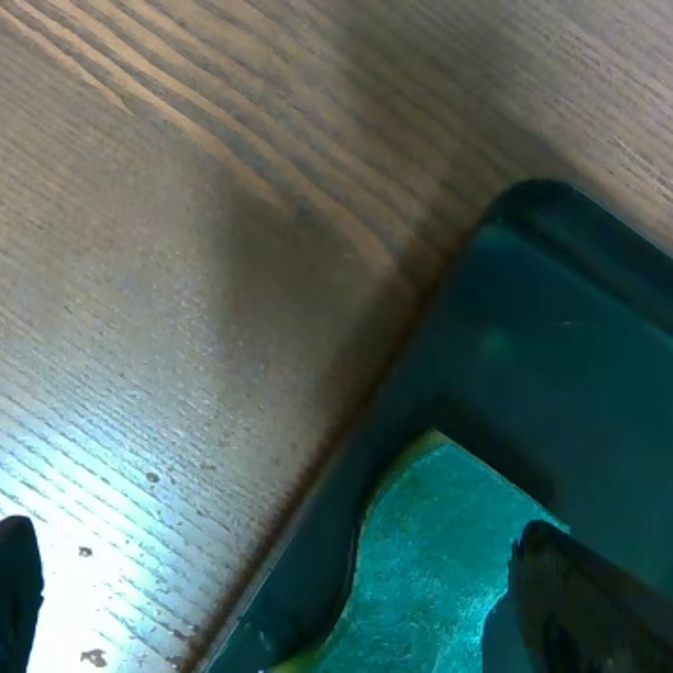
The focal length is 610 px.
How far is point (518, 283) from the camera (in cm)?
25.6
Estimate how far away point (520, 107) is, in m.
0.26
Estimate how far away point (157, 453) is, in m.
0.24
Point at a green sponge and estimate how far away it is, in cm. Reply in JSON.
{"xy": [449, 515], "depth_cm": 22.3}
